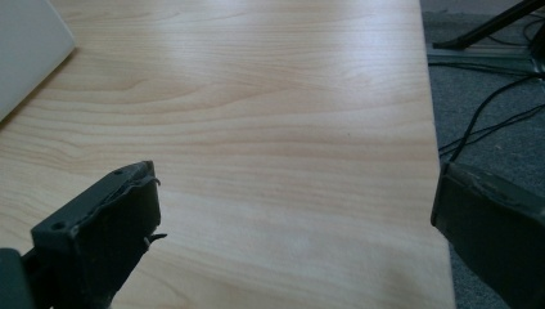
Input: Checking: how far is the surface at (28,169) from my camera right now?
Options: 17 centimetres | 43 centimetres | 27 centimetres | 69 centimetres
Output: 17 centimetres
Input: Does the surface at (490,26) fall at a range of less than 200 centimetres from the camera?
Options: No | Yes
Output: Yes
Input: how far is the surface at (28,169) from the surface at (490,26) in real life
Options: 97 centimetres | 138 centimetres
Output: 138 centimetres
Input: Please tell me the depth of the surface at (242,183) as seen from the camera.
Options: 7 centimetres | 2 centimetres | 15 centimetres | 4 centimetres
Output: 15 centimetres
Input: farther from camera: the surface at (215,26) or the surface at (257,62)?
Options: the surface at (257,62) | the surface at (215,26)
Output: the surface at (215,26)
Input: Can you tell how far the surface at (332,280) is from the camera?
Options: 11 centimetres | 19 centimetres | 7 centimetres
Output: 11 centimetres
Input: What's the camera's distance to the surface at (247,218)?
Options: 5 centimetres | 22 centimetres | 8 centimetres | 13 centimetres
Output: 13 centimetres
Input: Distance, the surface at (332,280) to the surface at (257,62)?
Options: 7 centimetres | 15 centimetres | 10 centimetres
Output: 15 centimetres
